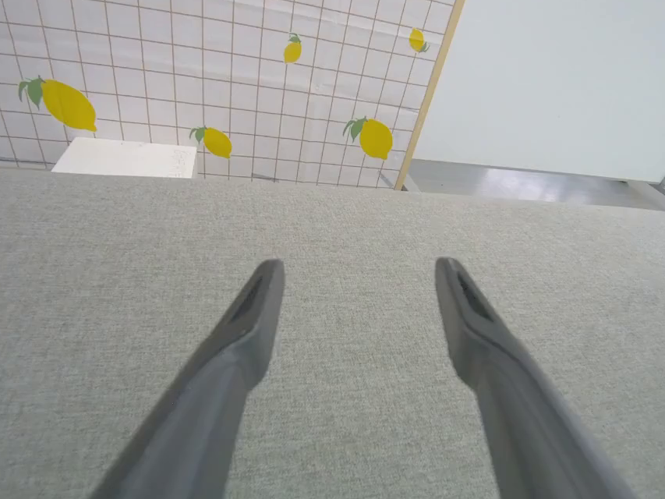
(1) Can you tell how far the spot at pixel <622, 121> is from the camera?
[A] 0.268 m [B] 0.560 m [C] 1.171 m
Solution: [C]
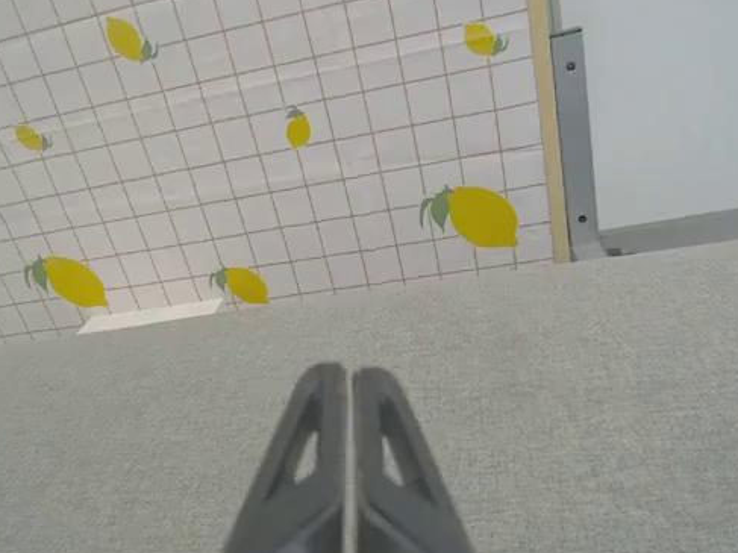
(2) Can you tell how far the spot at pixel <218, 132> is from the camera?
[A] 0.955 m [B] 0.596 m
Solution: [A]
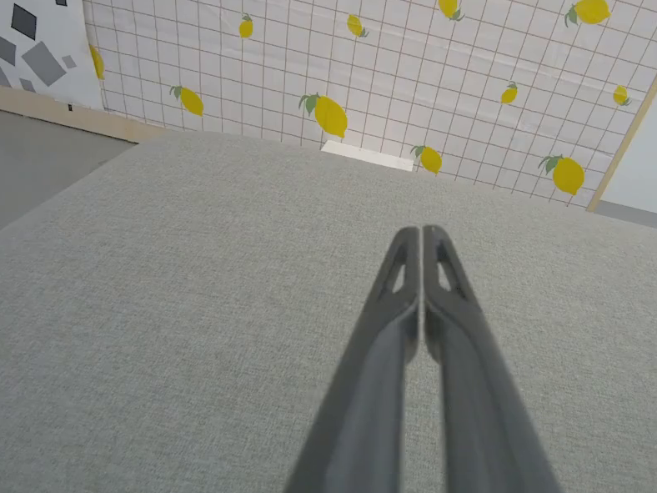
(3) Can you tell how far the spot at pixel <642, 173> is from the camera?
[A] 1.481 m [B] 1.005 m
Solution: [B]
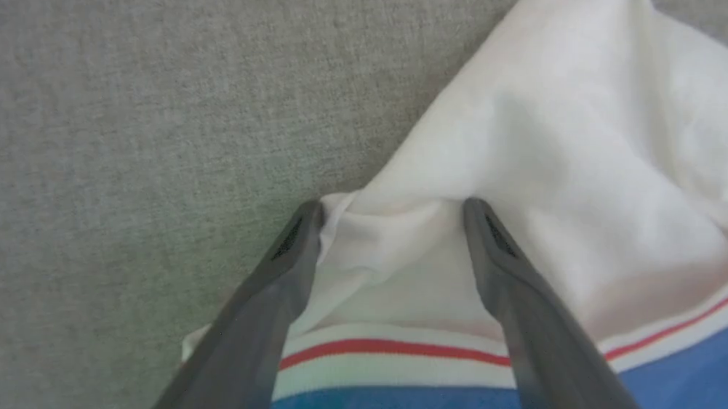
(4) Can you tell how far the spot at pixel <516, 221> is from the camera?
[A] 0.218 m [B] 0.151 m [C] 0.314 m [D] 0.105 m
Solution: [D]
